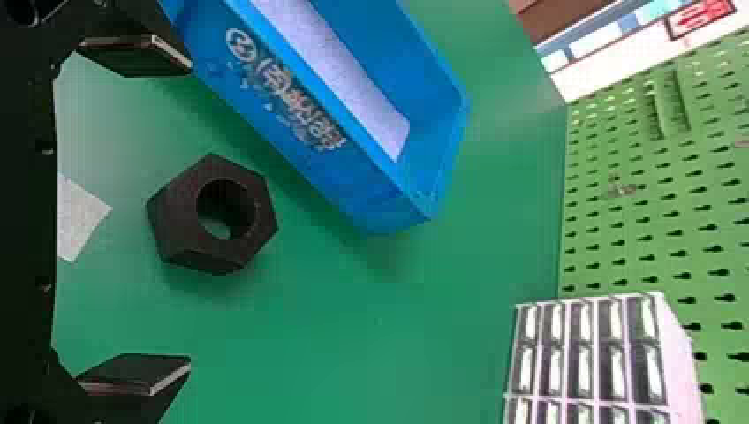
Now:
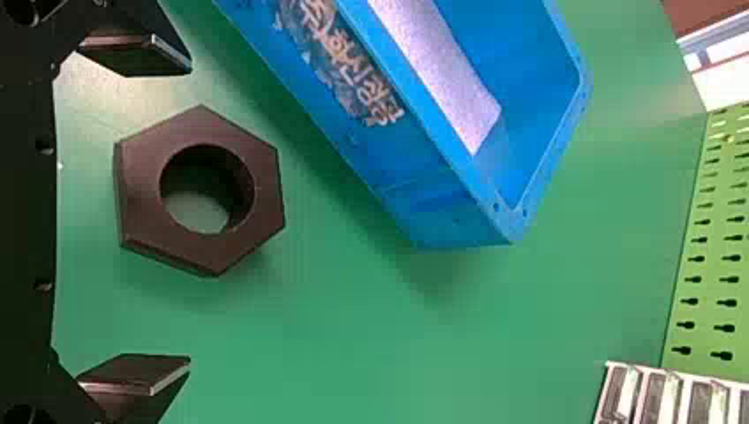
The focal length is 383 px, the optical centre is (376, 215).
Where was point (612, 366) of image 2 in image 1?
[520, 307]
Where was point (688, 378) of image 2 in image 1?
[568, 302]
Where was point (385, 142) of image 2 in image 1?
[334, 161]
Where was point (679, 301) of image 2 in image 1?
[563, 252]
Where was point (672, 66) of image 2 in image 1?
[532, 69]
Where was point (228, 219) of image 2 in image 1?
[231, 231]
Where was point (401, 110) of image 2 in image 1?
[344, 138]
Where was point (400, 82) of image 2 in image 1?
[340, 119]
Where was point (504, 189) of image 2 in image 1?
[420, 183]
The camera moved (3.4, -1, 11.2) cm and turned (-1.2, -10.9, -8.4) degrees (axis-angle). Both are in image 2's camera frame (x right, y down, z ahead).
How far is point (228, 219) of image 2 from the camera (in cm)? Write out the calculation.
In image 1: (231, 231)
Lens distortion: small
Corrected for the turn = (231, 231) rotated by (1.2, 10.9, 8.4) degrees = (309, 207)
Parallax in x = 309 − 228 = 81 px
Pixels from centre = 309 − 376 = -67 px
Depth = (focal length × move right − pixels from centre × move ahead) / parallax = (383 × 3.4 − (-67) × 11.2) / 81 = (1302.2 − (-750.4)) / 81 = 2052.6 / 81 = 25.3 cm
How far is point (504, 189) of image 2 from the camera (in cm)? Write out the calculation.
In image 1: (420, 183)
Lens distortion: small
Corrected for the turn = (420, 183) rotated by (1.2, 10.9, 8.4) degrees = (501, 186)
Parallax in x = 501 − 504 = -3 px, too small to triangulate
Depth ≈ 31.7 cm
